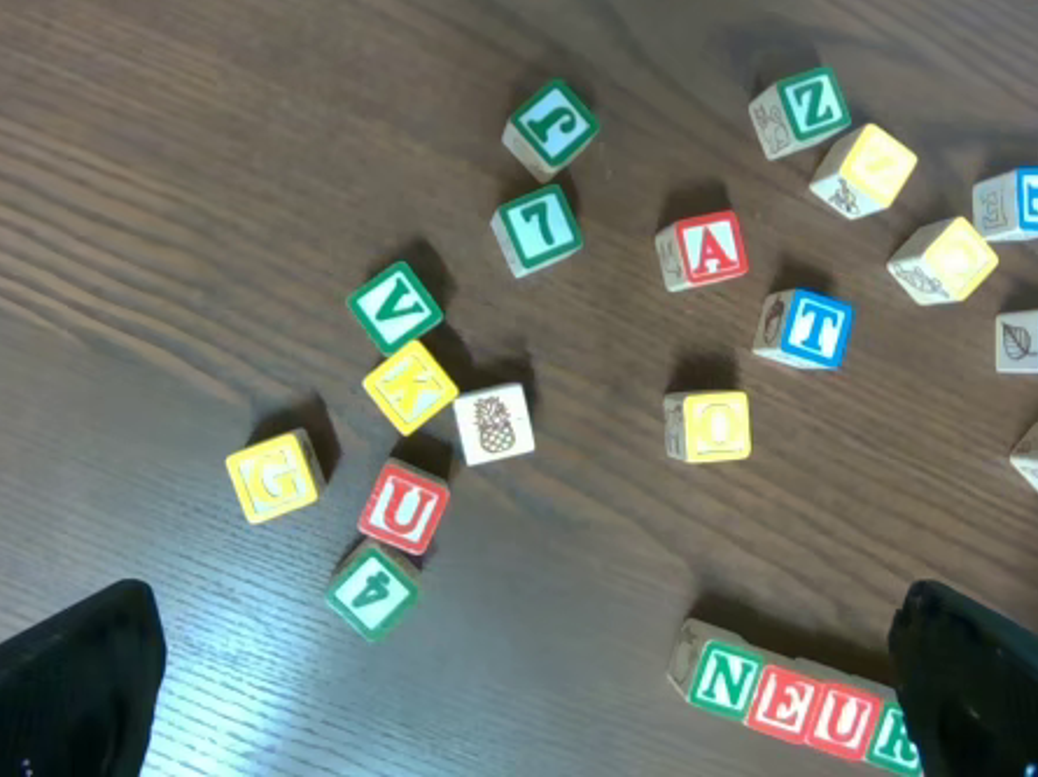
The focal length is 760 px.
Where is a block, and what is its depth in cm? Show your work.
Pixel: (705, 250)
Edges: (658, 260), (742, 242)
Apparent size = sqrt((742 - 658)**2 + (260 - 242)**2) = 86 px
True size ~ 3.9 cm
Distance = focal length * true size / apparent size = 760 * 3.9 / 86 = 34.5 cm
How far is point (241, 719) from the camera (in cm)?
33.7
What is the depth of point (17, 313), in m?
0.33
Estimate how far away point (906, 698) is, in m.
0.09
